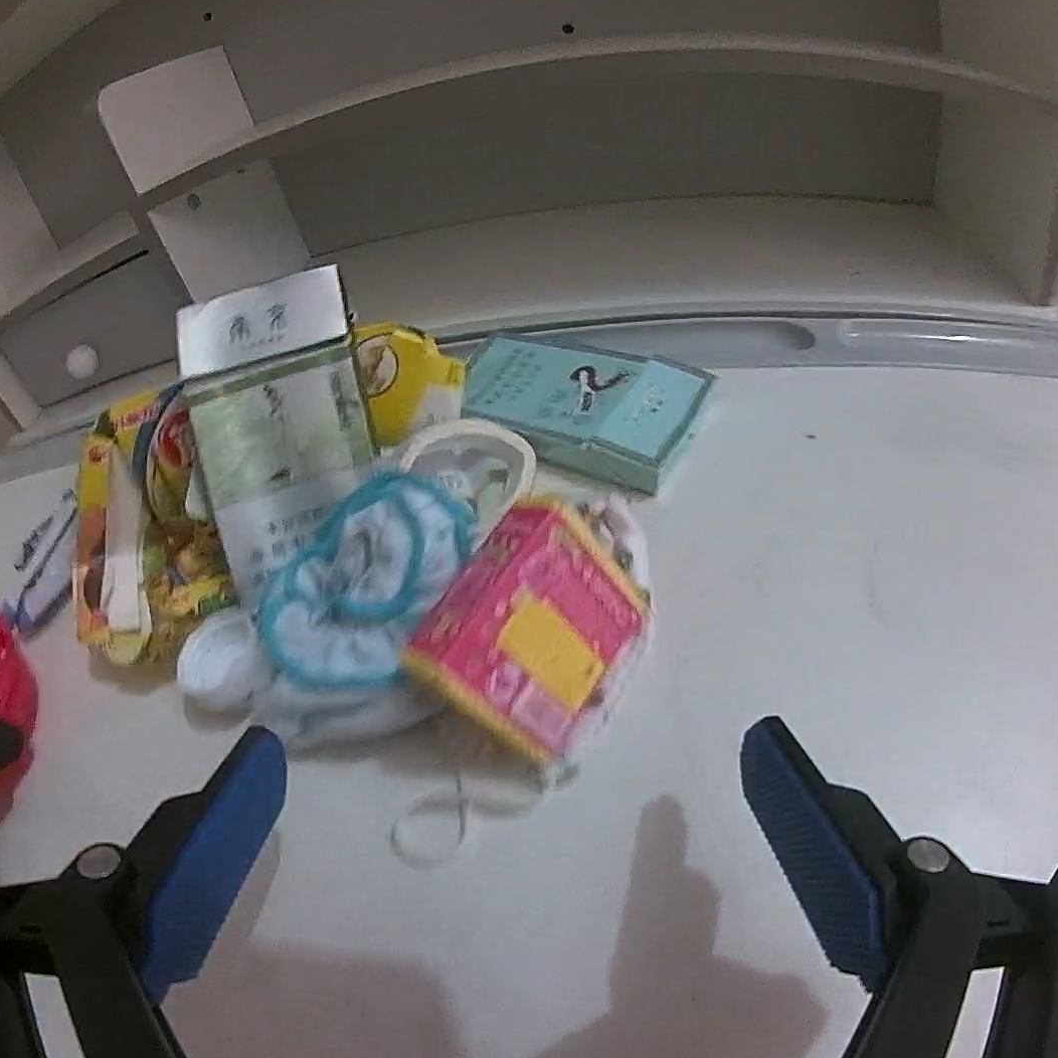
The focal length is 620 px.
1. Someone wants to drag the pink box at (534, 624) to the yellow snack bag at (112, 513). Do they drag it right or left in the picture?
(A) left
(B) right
A
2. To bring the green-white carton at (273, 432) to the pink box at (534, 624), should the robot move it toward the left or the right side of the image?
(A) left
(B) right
B
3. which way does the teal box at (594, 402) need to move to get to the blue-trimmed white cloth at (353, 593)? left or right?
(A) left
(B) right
A
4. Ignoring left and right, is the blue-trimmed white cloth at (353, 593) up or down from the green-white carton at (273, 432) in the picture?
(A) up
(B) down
B
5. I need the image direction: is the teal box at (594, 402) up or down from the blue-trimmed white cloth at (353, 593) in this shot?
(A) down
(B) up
B
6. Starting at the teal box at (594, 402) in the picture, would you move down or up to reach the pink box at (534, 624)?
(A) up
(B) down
B
